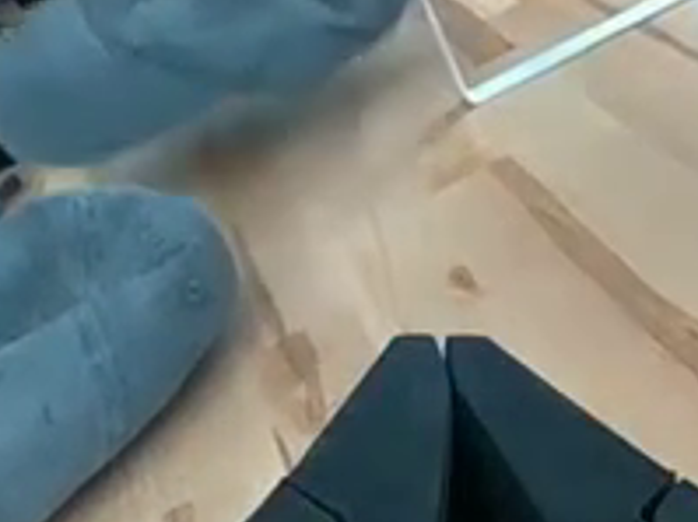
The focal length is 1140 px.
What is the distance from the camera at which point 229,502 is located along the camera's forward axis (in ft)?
1.234

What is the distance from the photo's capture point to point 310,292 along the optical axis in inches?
18.33

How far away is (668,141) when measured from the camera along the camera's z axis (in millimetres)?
444

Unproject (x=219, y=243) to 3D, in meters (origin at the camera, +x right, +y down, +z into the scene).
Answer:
(-0.050, -0.007, 0.442)

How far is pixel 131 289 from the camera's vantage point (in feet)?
1.358

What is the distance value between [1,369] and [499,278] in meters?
0.178

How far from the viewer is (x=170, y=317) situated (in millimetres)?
409

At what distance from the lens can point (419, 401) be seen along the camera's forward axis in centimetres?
9.0

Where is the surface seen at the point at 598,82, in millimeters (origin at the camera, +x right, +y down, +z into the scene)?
(112, -81, 511)

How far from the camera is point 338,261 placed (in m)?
0.478

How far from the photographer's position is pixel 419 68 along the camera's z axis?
0.610m

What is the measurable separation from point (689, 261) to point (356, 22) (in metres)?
0.218

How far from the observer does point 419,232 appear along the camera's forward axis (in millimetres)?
470

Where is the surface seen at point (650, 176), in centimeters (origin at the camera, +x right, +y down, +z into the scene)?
(11.4, -3.2, 42.9)
